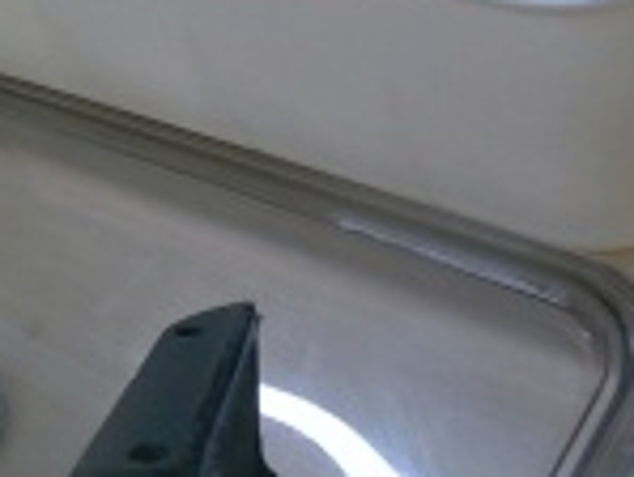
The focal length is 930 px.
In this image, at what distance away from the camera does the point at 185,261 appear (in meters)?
0.24

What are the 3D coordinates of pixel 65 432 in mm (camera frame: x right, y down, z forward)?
(-59, 46, 219)

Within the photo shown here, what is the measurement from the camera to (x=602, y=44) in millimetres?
153

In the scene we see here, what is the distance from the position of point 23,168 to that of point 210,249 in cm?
7.9

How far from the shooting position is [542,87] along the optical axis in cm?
16.6

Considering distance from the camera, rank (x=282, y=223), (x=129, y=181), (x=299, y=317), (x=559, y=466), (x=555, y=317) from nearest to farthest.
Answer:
(x=559, y=466) → (x=555, y=317) → (x=299, y=317) → (x=282, y=223) → (x=129, y=181)

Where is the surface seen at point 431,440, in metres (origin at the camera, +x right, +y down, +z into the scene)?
(0.024, 0.042, 0.189)

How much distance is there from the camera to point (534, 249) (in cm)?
21.1

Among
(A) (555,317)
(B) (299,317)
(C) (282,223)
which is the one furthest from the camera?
(C) (282,223)

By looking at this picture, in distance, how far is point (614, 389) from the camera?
183 millimetres

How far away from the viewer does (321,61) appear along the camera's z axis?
7.81 inches

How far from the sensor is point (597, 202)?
189mm

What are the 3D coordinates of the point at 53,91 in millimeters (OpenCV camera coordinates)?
(-83, -46, 303)

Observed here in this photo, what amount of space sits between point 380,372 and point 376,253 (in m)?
0.03

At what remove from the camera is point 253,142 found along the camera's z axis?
0.25 meters

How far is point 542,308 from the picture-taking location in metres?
0.20

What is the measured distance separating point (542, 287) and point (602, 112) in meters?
0.05

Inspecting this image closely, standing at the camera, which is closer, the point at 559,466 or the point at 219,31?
the point at 559,466

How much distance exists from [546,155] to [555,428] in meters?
0.06

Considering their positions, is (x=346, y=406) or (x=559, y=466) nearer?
(x=559, y=466)

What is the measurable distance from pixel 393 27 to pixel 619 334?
0.258 feet

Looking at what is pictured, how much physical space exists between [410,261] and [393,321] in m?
0.02
